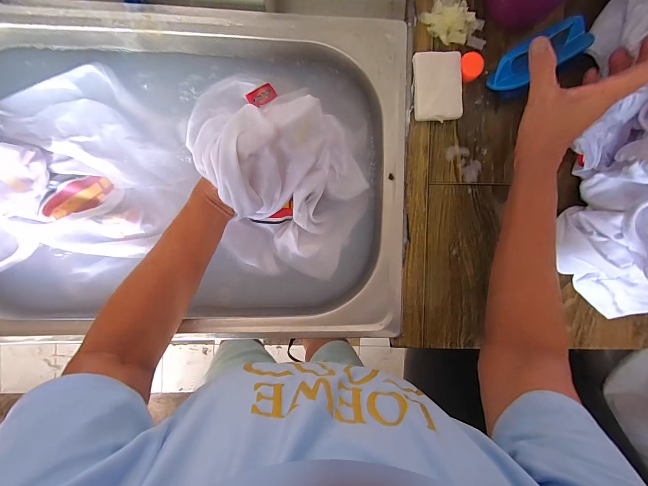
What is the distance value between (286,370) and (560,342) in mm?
287

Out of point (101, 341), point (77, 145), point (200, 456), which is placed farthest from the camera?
point (77, 145)

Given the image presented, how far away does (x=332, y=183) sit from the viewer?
0.411 metres

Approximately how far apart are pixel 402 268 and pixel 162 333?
0.967 feet

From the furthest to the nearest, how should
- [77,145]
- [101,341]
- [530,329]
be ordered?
1. [77,145]
2. [530,329]
3. [101,341]

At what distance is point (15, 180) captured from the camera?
364 mm

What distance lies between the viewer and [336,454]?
18.1 cm

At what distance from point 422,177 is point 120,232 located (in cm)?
40.1

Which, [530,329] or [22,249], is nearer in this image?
[530,329]

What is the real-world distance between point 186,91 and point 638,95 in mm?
536

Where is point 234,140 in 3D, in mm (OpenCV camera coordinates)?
(-86, -98, 282)

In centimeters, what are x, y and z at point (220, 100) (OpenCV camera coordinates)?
(-14.0, -19.4, 39.8)

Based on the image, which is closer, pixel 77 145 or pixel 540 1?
pixel 540 1

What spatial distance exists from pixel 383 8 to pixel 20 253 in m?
0.633

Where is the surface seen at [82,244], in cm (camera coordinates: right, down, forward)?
(-32.4, 0.1, 39.3)

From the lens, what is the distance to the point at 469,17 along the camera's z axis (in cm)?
35.8

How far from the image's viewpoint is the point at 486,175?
15.19 inches

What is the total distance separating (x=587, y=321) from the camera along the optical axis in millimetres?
411

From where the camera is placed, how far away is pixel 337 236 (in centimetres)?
42.5

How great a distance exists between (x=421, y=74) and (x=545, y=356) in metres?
0.347

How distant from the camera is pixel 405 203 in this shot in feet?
1.248

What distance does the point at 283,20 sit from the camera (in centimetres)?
35.7

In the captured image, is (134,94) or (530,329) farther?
(134,94)
